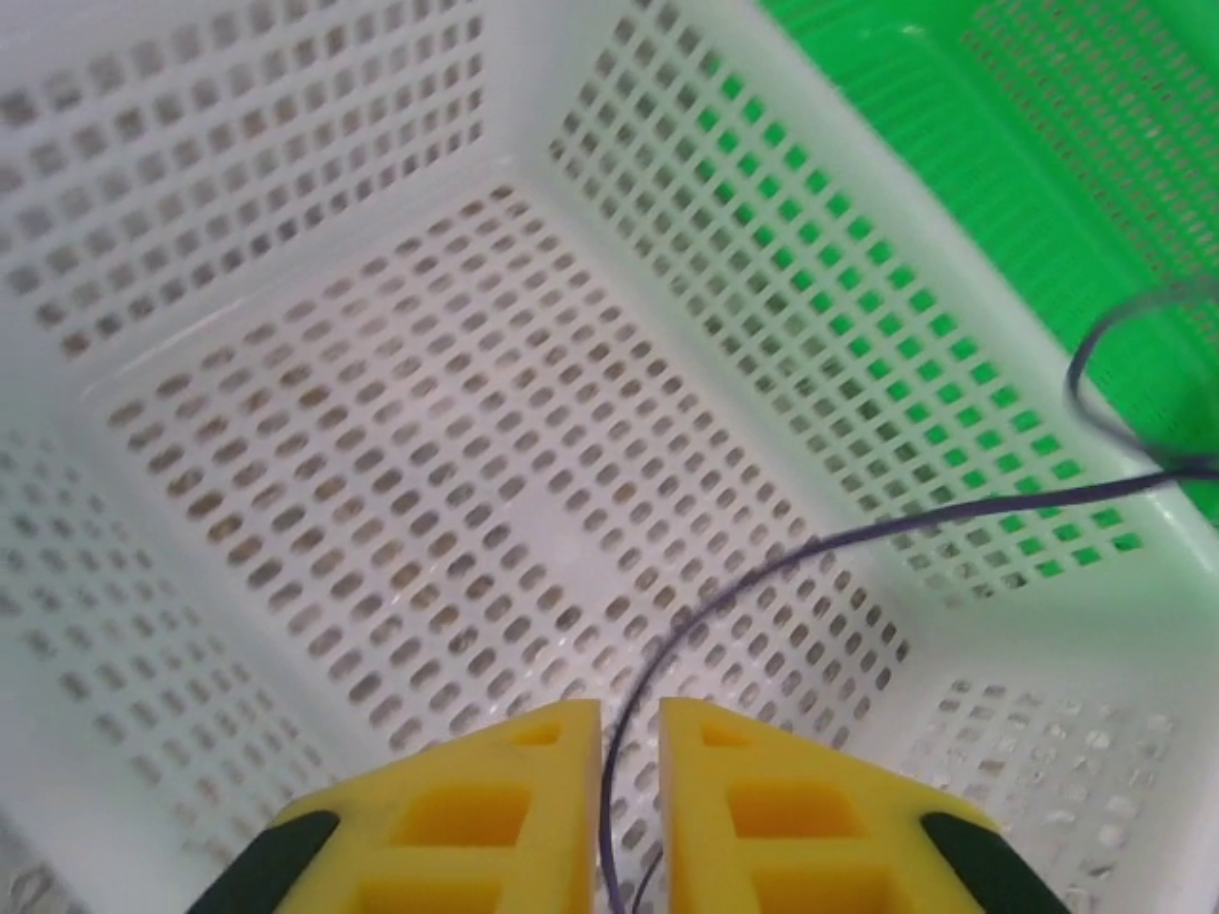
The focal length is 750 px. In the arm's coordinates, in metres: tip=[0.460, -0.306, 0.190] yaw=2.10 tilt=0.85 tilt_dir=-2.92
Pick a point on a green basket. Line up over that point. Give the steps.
Green basket: at (896, 115)
Spot straight below the gripper: (461, 736)
Offset right in the picture ≈ 0.205 m
Offset up in the picture ≈ 0.312 m
Picture right, in the arm's axes = (cos(yaw), sin(yaw)) = (cos(2.10), sin(2.10)) = (-0.505, 0.863)
Picture up, in the arm's axes = (-sin(yaw), cos(yaw)) = (-0.863, -0.505)
Move = offset right * picture right + offset up * picture up = 0.205 * (-0.505, 0.863) + 0.312 * (-0.863, -0.505) = (-0.373, 0.019) m
Target = tip + move = (0.460, -0.306) + (-0.373, 0.019) = (0.087, -0.287) m
Length of the move = sqrt((-0.373)^2 + 0.019^2) = 0.373 m
Lined up before moving (within 0.02 m)? 0.373 >= 0.02, so no
